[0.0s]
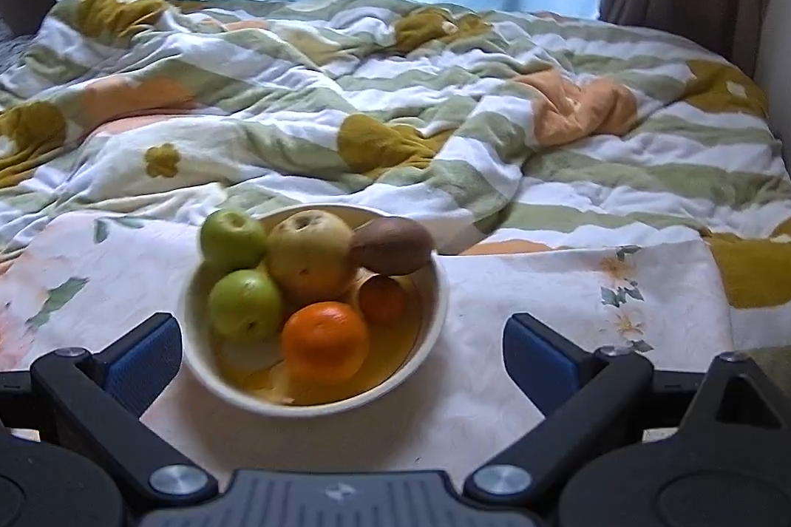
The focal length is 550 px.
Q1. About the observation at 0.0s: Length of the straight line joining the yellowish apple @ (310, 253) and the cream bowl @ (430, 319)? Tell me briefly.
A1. The yellowish apple @ (310, 253) and the cream bowl @ (430, 319) sit about 3.6 inches from each other.

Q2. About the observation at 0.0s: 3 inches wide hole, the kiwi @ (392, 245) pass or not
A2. Yes

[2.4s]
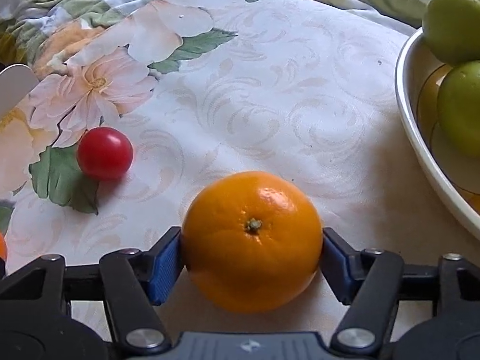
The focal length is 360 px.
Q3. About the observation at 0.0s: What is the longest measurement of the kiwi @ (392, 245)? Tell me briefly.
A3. Judging from the image, the kiwi @ (392, 245) is about 2.3 inches long.

